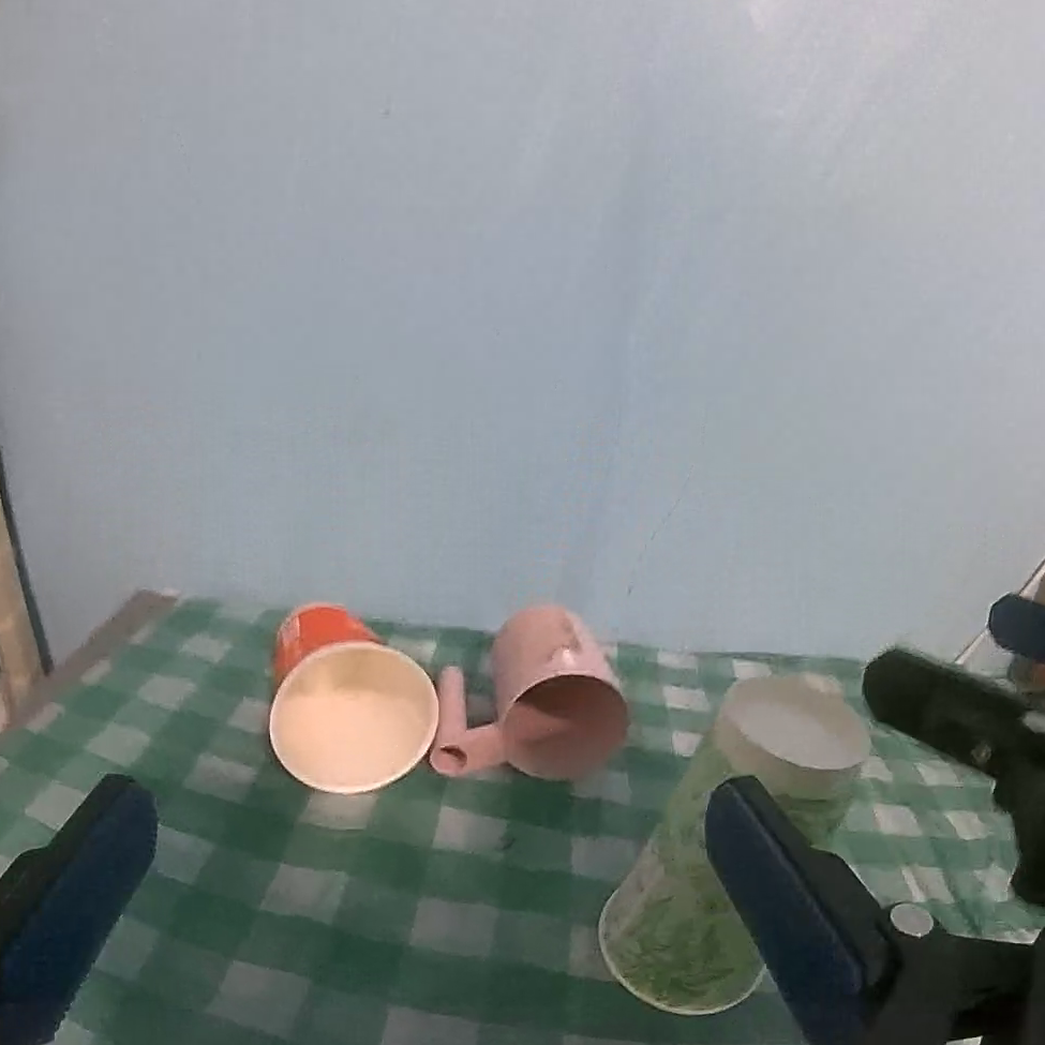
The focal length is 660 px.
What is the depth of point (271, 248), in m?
0.424
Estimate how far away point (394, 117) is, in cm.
37.8
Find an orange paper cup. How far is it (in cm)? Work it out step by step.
Pixel: (349, 711)
Endpoints: (276, 694), (437, 707)
Apparent size = sqrt((437 - 276)**2 + (707 - 694)**2) = 162 px
Actual size ~ 8.6 cm
Distance from the camera = focal length * actual size / apparent size = 660 * 8.6 / 162 = 35.0 cm
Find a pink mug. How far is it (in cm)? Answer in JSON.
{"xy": [554, 705], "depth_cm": 39.3}
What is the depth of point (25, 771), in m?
0.315
